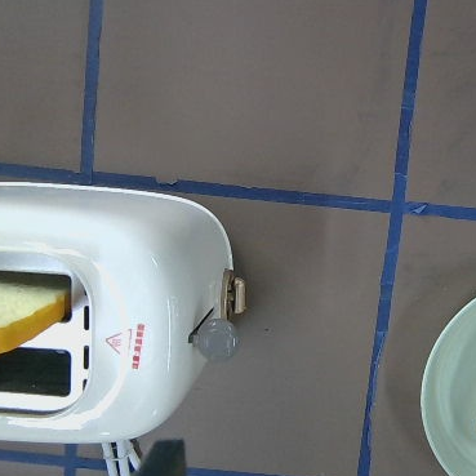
fingertips—the lever knob distance? Report lengths in inches. Just the number. -> 7.4
